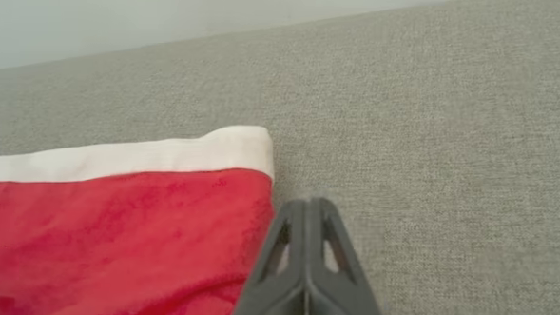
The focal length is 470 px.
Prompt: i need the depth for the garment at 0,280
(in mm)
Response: approximately 170 millimeters

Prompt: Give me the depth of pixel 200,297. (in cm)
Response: approximately 15 centimeters

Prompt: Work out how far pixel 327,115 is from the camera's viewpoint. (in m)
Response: approximately 0.25 meters

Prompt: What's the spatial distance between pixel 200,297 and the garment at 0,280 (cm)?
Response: approximately 8 centimeters

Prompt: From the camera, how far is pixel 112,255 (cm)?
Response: approximately 17 centimeters

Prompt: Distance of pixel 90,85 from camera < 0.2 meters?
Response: no

